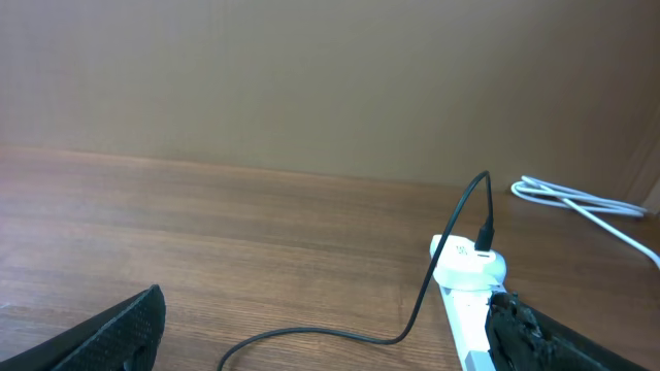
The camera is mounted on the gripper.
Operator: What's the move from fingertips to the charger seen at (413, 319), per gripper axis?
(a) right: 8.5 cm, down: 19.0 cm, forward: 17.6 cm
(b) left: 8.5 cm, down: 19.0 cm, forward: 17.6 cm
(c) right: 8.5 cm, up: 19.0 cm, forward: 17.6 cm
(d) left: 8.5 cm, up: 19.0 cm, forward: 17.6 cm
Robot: a
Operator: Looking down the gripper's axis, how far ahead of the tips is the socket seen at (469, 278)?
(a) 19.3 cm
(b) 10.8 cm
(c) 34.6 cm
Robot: a
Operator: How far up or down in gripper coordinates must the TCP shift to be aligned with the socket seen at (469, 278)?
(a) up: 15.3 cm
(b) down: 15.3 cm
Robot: b
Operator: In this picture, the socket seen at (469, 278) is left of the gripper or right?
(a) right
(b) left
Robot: a
